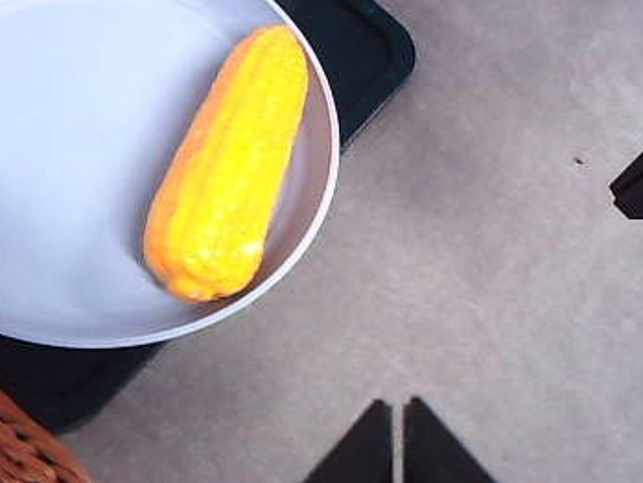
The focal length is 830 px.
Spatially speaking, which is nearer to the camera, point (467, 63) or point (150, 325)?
point (150, 325)

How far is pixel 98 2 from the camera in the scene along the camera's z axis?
1.366 feet

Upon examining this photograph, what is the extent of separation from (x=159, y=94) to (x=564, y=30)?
24.7 centimetres

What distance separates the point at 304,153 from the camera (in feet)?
1.293

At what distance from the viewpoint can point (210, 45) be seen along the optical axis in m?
0.423

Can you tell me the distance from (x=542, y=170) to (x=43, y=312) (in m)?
0.262

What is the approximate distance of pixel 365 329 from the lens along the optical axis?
1.277ft

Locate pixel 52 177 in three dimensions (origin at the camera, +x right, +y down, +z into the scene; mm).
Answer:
(-117, -28, 378)

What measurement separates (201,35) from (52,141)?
92 millimetres

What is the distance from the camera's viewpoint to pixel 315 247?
0.400 metres

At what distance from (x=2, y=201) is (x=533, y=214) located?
0.256 metres

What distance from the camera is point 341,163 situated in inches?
16.63

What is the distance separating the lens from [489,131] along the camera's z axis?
45.2cm

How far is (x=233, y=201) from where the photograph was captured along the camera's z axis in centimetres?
35.3

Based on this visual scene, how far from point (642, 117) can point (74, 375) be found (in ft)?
1.124

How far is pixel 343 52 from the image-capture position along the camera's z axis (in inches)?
17.54

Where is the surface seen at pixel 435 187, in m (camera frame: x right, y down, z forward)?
(0.059, -0.028, 0.430)

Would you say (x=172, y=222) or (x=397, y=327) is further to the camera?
(x=397, y=327)

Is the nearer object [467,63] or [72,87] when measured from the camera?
[72,87]

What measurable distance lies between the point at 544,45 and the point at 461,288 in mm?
171

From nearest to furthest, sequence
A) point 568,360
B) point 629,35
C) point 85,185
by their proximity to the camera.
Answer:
1. point 85,185
2. point 568,360
3. point 629,35

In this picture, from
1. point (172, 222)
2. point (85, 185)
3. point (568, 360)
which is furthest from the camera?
point (568, 360)

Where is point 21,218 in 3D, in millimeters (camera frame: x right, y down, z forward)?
(-126, -10, 368)
